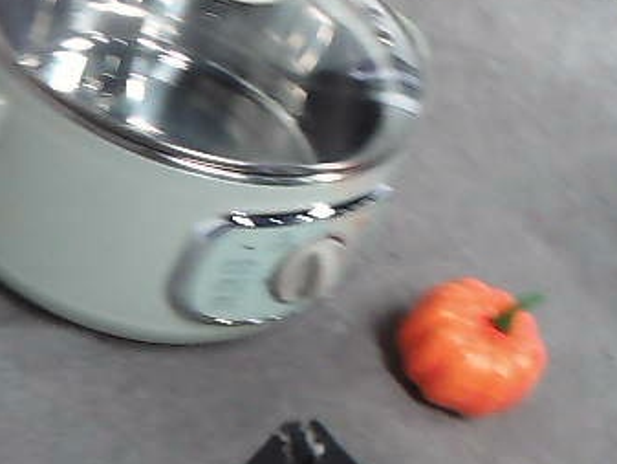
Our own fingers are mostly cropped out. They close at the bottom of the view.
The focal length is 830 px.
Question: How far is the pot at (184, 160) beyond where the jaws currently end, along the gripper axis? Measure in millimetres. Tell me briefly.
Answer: Roughly 220 mm.

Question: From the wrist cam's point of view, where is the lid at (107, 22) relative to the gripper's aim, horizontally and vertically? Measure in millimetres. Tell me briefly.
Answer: Adjust 109 mm to the left and 44 mm up.

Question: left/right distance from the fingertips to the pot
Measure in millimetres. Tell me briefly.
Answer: Around 48 mm to the left.

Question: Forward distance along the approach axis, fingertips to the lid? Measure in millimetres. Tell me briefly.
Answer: Around 375 mm forward.

